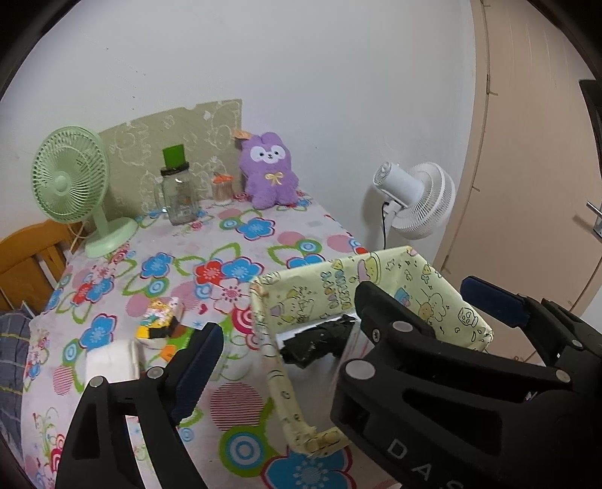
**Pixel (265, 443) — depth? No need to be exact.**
17 centimetres

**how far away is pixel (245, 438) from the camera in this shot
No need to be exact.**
17 centimetres

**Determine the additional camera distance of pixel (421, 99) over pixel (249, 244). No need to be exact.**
22 centimetres

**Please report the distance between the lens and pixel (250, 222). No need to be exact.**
50 centimetres

